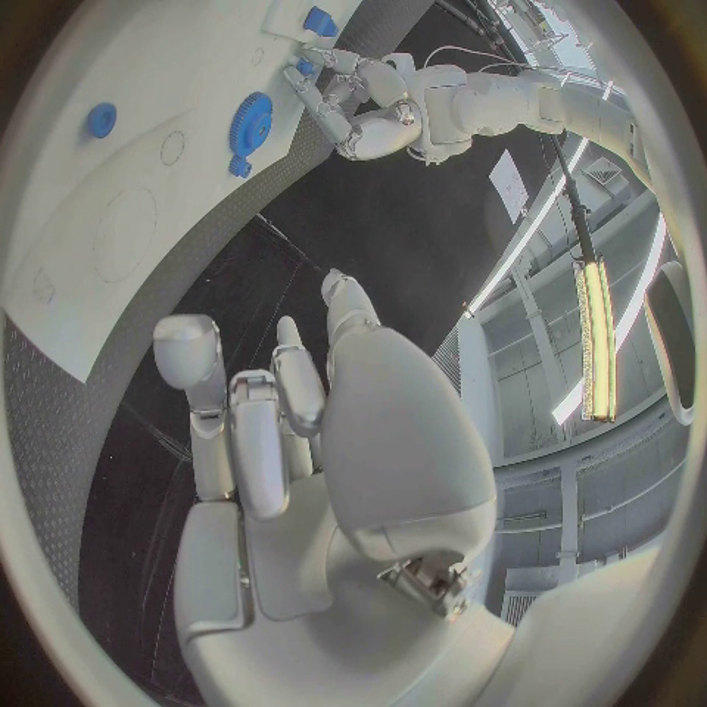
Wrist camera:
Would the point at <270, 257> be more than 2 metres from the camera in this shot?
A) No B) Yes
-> A)
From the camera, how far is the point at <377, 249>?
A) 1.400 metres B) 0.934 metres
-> B)
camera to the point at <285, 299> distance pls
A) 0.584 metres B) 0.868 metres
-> B)
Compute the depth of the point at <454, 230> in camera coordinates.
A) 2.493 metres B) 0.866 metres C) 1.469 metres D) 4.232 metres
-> B)
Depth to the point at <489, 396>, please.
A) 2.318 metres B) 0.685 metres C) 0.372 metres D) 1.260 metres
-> A)
